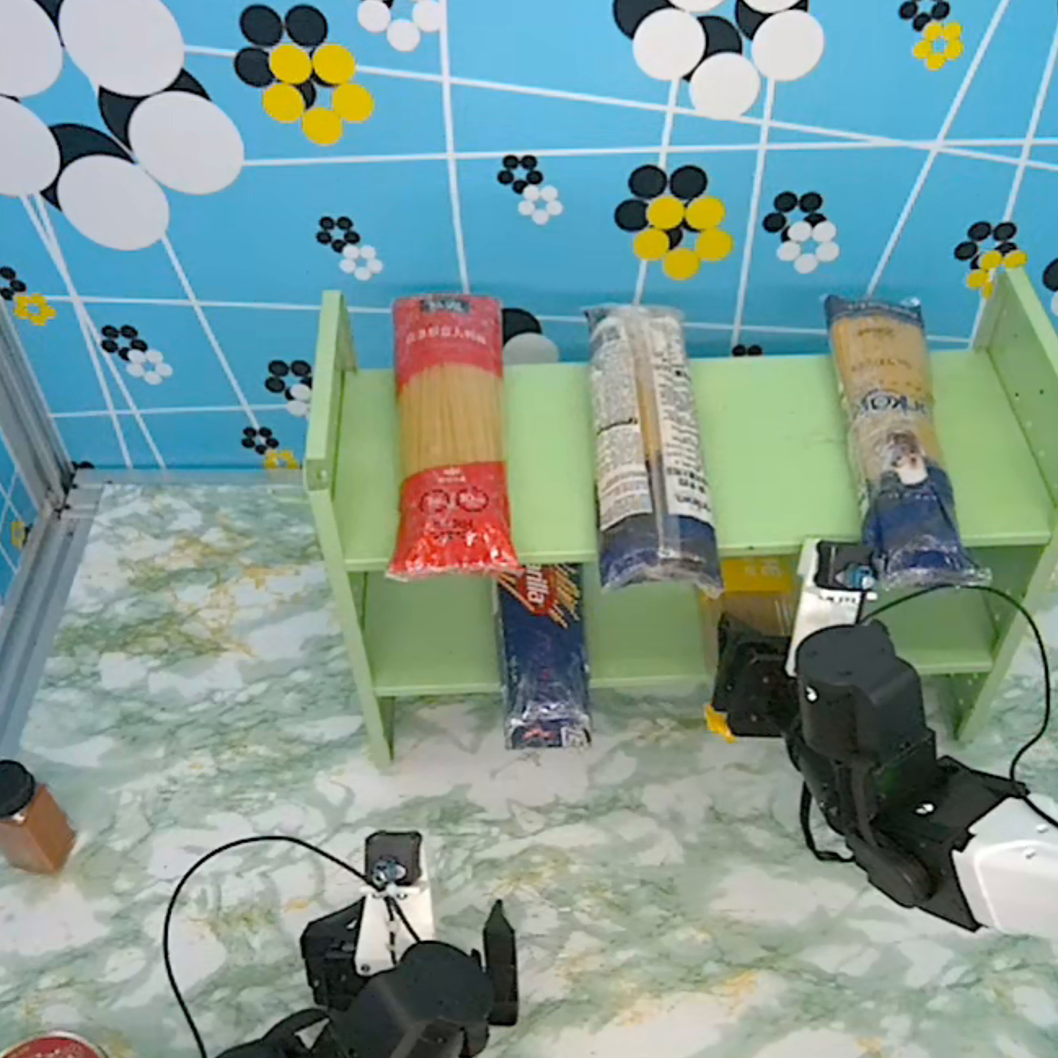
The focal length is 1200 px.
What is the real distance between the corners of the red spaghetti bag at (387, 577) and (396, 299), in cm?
26.2
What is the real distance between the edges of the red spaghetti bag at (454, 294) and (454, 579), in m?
0.265
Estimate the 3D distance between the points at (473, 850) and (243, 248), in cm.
56.3
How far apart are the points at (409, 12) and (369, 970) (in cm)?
69.6
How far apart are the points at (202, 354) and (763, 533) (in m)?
0.616
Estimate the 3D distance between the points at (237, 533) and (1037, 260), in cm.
79.0
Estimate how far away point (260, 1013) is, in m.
0.886
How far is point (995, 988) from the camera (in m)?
0.890
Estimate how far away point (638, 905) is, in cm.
93.7
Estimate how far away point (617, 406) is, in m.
0.846
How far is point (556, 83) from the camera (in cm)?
95.3
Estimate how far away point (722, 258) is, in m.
1.088
